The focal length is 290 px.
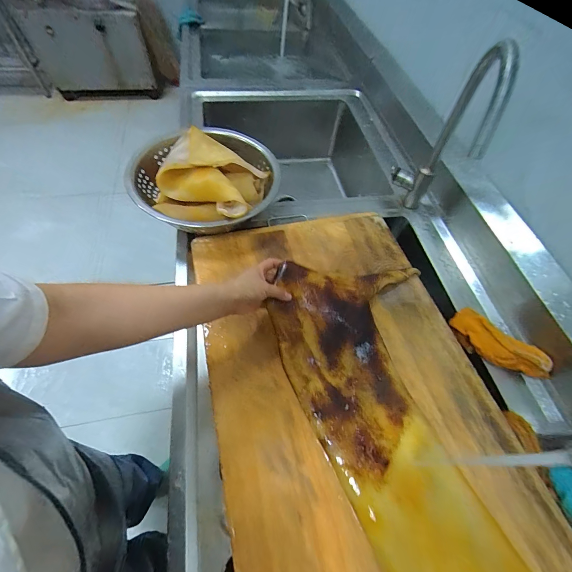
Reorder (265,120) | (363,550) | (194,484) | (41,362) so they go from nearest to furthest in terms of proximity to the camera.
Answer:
1. (41,362)
2. (363,550)
3. (194,484)
4. (265,120)

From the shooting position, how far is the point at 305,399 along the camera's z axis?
46.0cm

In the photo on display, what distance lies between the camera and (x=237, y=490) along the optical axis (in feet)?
1.312

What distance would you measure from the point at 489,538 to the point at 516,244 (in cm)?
47.4

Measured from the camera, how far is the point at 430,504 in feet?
1.271

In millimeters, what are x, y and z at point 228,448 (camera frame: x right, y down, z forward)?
(-84, 238, 425)

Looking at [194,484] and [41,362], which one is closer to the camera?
[41,362]

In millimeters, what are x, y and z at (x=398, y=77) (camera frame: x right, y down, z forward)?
(368, -682, 952)

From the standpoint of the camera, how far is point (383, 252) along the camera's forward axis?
64.7 cm

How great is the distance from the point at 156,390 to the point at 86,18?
2.500 metres

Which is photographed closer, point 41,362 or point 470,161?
point 41,362

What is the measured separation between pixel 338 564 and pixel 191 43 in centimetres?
182.0

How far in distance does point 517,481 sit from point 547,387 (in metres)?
0.191

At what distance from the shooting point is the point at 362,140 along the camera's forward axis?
38.60 inches

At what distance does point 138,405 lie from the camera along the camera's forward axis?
1144mm

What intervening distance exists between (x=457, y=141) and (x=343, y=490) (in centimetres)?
73.3

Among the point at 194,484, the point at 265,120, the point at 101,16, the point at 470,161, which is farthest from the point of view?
the point at 101,16

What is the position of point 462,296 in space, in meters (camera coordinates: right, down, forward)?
(0.378, 0.022, 0.622)

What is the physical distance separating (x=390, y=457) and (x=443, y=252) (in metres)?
0.466

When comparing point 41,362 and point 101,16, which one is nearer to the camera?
point 41,362

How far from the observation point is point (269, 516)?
0.384m

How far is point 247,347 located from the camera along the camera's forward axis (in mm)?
509

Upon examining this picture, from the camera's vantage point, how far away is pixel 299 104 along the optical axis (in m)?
1.047
